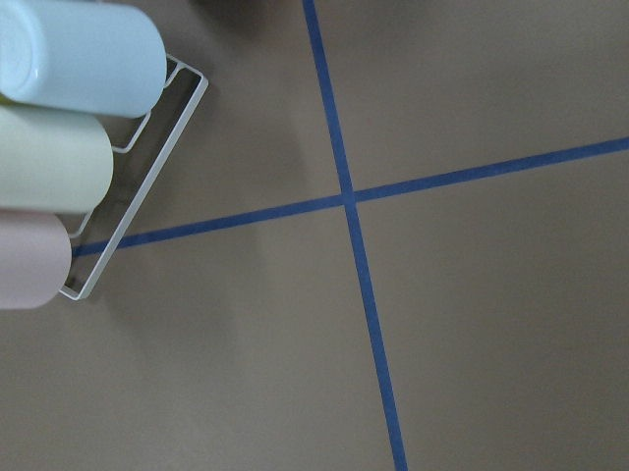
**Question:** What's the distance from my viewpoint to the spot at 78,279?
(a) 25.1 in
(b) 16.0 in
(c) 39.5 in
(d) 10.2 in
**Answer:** (b)

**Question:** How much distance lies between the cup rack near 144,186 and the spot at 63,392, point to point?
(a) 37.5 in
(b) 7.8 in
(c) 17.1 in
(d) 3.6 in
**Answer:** (b)

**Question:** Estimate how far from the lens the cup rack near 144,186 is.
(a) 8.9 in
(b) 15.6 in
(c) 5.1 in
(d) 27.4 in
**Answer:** (b)

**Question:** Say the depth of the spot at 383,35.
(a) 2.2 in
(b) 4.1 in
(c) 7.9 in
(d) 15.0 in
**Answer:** (d)

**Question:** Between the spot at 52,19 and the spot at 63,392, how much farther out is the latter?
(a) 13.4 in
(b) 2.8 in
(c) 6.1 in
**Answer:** (c)

